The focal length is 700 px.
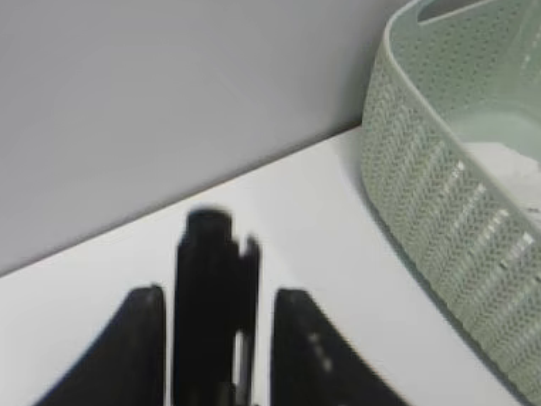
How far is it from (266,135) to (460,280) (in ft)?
0.34

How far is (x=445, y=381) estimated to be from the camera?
0.30 meters

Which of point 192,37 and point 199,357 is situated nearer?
point 199,357

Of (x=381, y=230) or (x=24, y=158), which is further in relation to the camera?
(x=381, y=230)

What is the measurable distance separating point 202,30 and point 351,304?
0.14 m

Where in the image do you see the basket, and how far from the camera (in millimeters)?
[486,249], 259 millimeters

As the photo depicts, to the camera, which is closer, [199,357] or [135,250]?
[199,357]

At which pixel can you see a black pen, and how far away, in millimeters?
(209, 334), 111 millimeters

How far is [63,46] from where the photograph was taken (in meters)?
0.21

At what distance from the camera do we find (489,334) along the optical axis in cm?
29.0

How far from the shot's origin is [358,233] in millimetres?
333

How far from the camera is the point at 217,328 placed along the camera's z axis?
111mm

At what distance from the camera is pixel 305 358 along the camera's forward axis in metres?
0.10

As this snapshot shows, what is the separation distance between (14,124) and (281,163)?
0.508 ft

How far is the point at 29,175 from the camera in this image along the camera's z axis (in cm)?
24.5

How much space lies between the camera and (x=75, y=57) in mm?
212

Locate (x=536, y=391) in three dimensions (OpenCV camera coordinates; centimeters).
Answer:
(10.0, 7.1, 28.7)

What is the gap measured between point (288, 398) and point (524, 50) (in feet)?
0.97

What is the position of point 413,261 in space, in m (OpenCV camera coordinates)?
(0.063, 0.025, 0.319)
